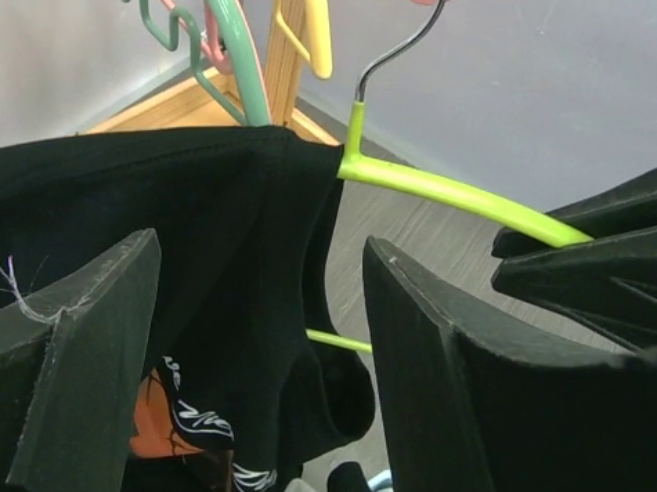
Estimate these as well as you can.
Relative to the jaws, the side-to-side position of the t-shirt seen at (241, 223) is 0.7 cm to the left.
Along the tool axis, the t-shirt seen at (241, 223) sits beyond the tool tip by 3.0 cm.
